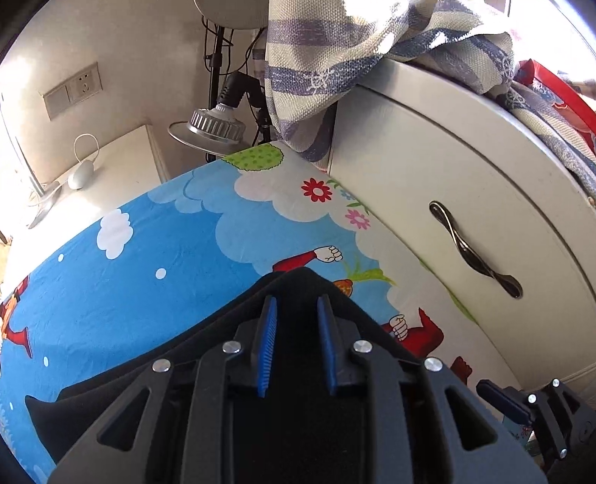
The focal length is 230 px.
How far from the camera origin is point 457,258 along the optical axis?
194 mm

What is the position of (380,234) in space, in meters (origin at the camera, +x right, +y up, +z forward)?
(0.092, 0.008, 0.250)

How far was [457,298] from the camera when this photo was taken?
0.208 meters

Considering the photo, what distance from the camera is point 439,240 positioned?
0.207 metres

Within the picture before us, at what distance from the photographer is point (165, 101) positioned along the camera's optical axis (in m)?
0.482

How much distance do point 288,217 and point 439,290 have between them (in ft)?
0.604

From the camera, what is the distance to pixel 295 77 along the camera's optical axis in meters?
0.200

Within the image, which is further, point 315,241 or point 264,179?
point 264,179

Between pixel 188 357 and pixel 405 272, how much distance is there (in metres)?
0.210

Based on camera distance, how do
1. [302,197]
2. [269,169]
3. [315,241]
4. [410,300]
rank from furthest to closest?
1. [269,169]
2. [302,197]
3. [315,241]
4. [410,300]

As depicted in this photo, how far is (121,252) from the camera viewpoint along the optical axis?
213 mm

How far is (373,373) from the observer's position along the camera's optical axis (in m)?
0.062

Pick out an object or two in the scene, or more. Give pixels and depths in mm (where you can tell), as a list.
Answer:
- blue cartoon bedsheet [147, 285]: 194 mm
- pants [298, 281]
- striped cloth [355, 53]: 147 mm
- lamp [210, 126]: 350 mm
- white bedside table [120, 167]: 361 mm

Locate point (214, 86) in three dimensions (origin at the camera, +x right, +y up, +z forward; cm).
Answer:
(-19.5, 36.8, 43.6)

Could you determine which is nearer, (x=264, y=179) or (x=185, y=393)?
(x=185, y=393)

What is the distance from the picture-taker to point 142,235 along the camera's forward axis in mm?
229

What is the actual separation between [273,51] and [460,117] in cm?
19.7

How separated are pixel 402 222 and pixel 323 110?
0.153m
